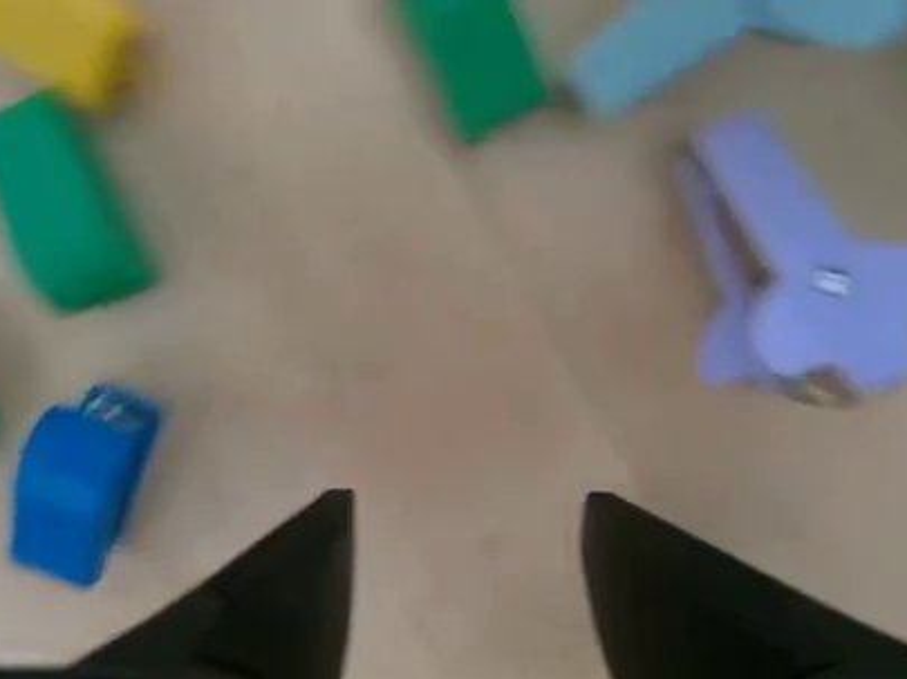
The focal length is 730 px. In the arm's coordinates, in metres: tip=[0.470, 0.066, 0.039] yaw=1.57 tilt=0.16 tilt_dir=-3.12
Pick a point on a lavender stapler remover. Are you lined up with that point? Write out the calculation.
Lavender stapler remover: pixel (807, 292)
Going straight down, the gripper lands at: (459, 444)
Error right in the picture: about 0.054 m
Error up in the picture: about 0.035 m
Picture right, in the arm's axes = (cos(yaw), sin(yaw)) = (cos(1.57), sin(1.57)) = (0.001, 1.000)
Picture up, in the arm's axes = (-sin(yaw), cos(yaw)) = (-1.000, 0.001)
Move = error right * picture right + error up * picture up = 0.054 * (0.001, 1.000) + 0.035 * (-1.000, 0.001) = (-0.035, 0.054) m
New position = tip + move = (0.470, 0.066) + (-0.035, 0.054) = (0.435, 0.120) m
Distance to move = sqrt((-0.035)^2 + 0.054^2) = 0.064 m
Lined up (within 0.02 m)? 0.064 >= 0.02, so no
